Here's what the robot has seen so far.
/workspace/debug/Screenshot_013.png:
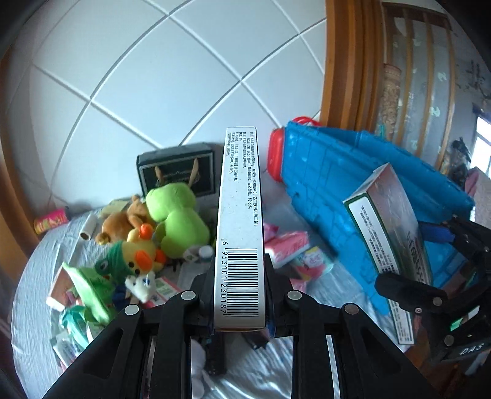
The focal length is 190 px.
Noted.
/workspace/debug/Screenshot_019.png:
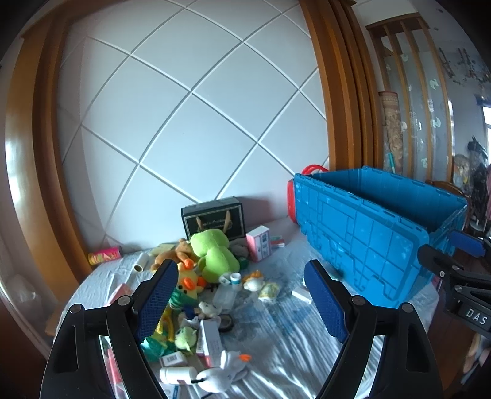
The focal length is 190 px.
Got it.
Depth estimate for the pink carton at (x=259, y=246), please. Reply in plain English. Somewhere near 710 millimetres.
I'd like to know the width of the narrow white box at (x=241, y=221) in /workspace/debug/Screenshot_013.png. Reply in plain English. It's about 23 millimetres across.
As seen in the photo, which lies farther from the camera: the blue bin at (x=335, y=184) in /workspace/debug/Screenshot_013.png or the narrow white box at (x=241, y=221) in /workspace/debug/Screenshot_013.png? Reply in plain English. I think the blue bin.
